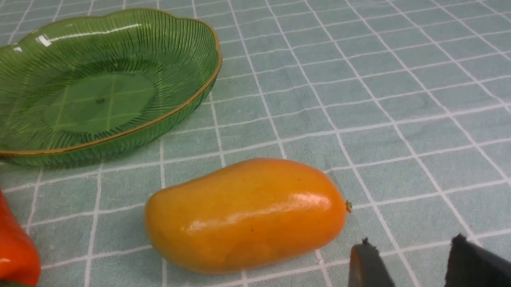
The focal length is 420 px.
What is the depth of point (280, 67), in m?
0.43
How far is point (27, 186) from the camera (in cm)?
33.1
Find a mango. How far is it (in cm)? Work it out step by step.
Location: (238, 220)
Opposite edges: (151, 244), (337, 188)
Span in the image = √((337 - 151)² + (244 - 188)²) = 194 px
True span ≈ 11.1 cm
Distance = focal length × true span / span in the image = 420 × 11.1 / 194 = 24.0 cm
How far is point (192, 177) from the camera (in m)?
0.32
